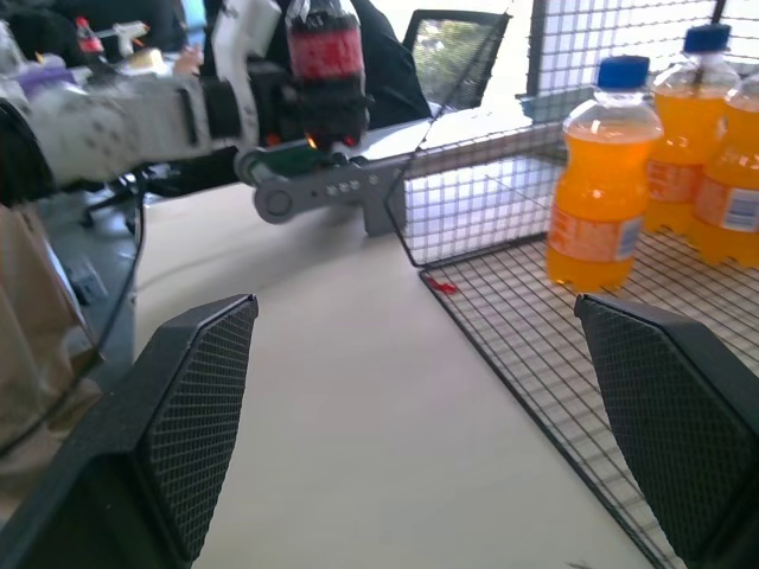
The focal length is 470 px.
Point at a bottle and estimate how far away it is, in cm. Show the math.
Position in the image: (612, 130)
Edge pixels: (567, 168), (645, 179)
Size in the image = √((645 − 567)² + (179 − 168)²) = 79 px
Physical size ≈ 5.1 cm
Depth = focal length × physical size ÷ size in the image = 470 × 5.1 ÷ 79 = 30.3 cm
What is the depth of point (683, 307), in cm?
32.8
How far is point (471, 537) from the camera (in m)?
0.213
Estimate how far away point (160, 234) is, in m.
0.509
